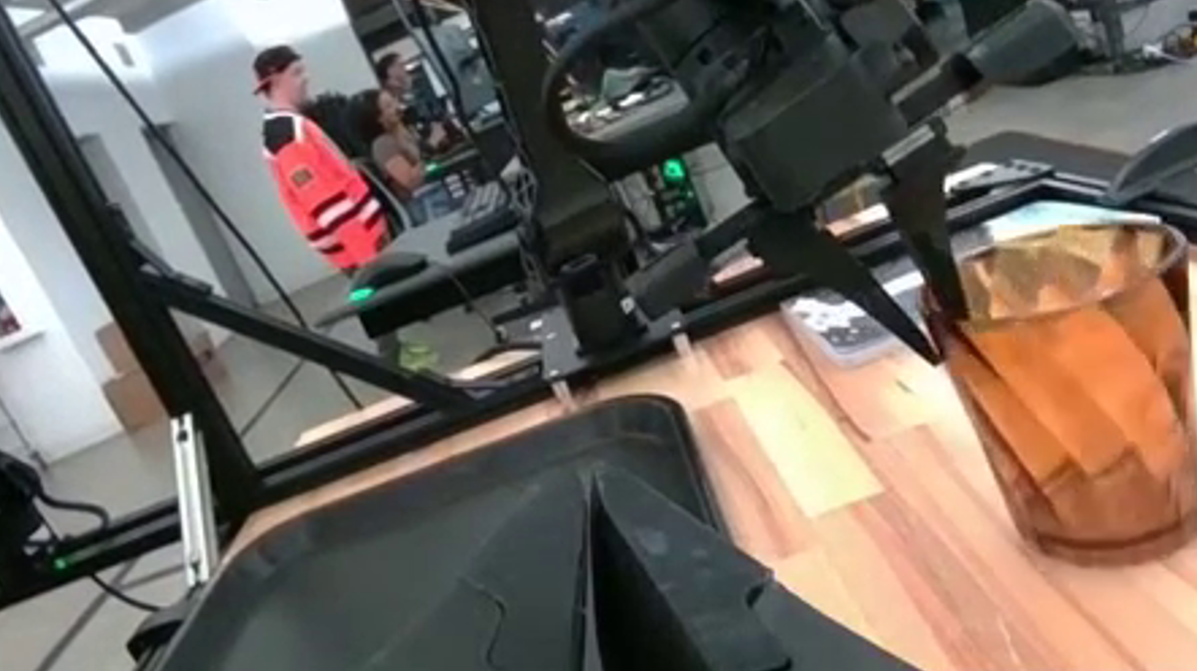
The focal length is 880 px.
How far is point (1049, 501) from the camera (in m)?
0.333
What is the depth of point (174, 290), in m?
0.732
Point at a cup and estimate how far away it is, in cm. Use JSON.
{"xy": [1068, 353], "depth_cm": 30.1}
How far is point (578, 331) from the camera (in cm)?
74.0
